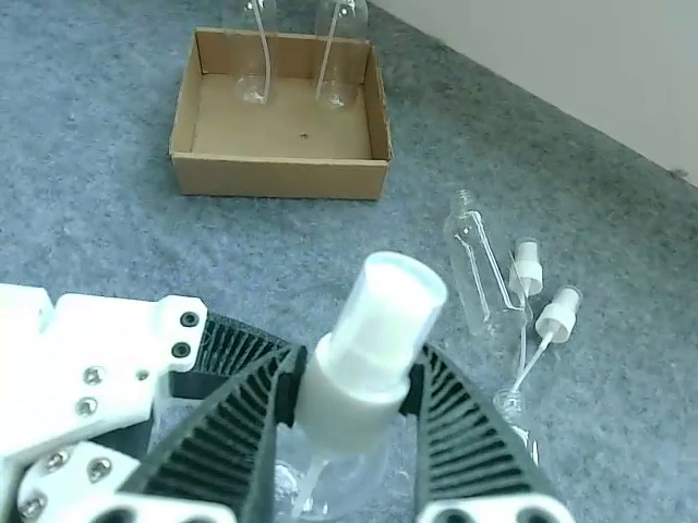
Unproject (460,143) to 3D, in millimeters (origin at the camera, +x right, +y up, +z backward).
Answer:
(88, 106, -438)

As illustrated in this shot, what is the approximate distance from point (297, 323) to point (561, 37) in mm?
347

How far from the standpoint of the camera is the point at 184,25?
0.473 m

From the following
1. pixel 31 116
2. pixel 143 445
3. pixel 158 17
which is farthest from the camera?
pixel 158 17

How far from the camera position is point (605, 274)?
14.99 inches

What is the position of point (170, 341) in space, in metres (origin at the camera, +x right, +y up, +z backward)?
(-0.054, -0.023, -0.140)

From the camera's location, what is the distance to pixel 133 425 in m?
0.130

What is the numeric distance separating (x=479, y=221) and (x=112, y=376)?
0.316 meters

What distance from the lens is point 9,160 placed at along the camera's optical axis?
359 millimetres

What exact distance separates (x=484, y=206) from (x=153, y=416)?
0.320 meters

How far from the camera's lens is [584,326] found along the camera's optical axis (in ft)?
1.156

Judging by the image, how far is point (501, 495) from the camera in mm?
79

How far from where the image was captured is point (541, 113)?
1.552ft

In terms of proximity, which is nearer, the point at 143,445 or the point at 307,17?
the point at 143,445

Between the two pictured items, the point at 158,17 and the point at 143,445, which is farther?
the point at 158,17

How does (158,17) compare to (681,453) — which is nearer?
(681,453)

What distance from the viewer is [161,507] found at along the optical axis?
69mm

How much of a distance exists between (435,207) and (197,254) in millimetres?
185

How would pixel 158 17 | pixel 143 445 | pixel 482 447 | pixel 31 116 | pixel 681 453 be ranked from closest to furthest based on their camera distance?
pixel 482 447 < pixel 143 445 < pixel 681 453 < pixel 31 116 < pixel 158 17

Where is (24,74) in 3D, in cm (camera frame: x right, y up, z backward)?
(-28.0, 15.6, -40.8)

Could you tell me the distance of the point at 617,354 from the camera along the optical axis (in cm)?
34.4

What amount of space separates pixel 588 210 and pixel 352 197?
200mm
